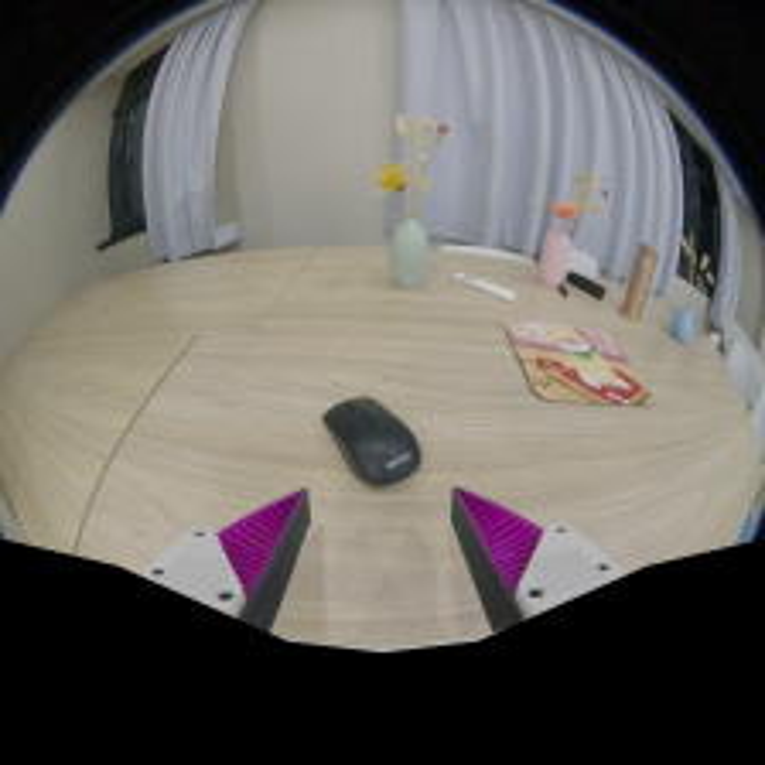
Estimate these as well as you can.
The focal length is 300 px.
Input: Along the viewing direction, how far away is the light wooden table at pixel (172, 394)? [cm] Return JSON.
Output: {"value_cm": 31.6}
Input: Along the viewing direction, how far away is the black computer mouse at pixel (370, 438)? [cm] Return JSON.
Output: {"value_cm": 24.4}
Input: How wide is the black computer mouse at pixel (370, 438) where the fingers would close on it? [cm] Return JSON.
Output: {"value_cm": 5.8}
